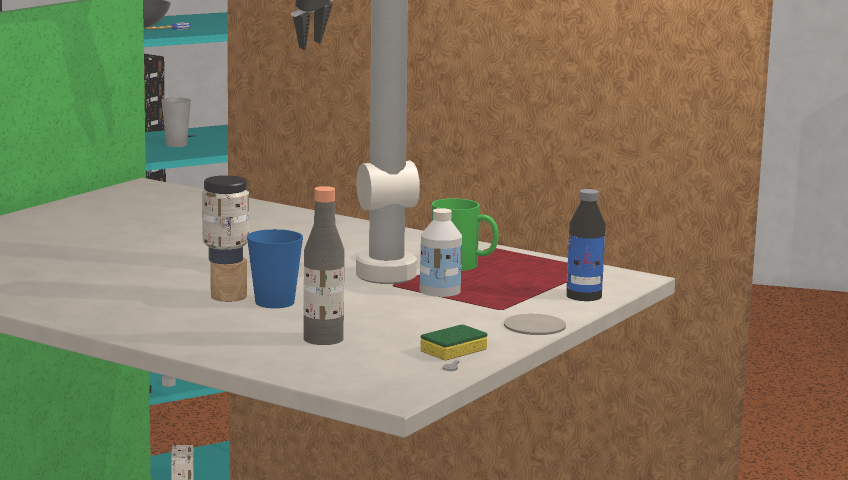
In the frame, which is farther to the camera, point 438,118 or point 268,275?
point 438,118

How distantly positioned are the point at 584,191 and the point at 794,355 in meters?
2.941

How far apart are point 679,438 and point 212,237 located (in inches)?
43.61

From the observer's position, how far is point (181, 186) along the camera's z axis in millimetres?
3641

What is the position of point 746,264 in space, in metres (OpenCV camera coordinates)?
(0.592, 0.045, 3.346)

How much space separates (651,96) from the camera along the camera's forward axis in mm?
3381

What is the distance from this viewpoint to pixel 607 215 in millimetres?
3484

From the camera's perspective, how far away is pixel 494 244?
3.098 meters

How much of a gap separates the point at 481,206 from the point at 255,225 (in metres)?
0.508

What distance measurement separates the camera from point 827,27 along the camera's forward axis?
617.2 cm

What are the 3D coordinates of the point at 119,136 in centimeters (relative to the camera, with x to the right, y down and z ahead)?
(-60.6, -20.6, 362.9)

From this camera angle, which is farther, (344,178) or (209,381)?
(344,178)

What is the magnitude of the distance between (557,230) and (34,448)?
3.632ft

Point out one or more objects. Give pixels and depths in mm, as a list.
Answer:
- cup (274, 266): 2843 mm
- cylinder (229, 281): 2890 mm

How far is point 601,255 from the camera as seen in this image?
293.9cm

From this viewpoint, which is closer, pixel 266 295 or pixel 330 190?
pixel 330 190

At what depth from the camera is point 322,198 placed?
2658 millimetres

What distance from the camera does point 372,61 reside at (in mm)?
2954
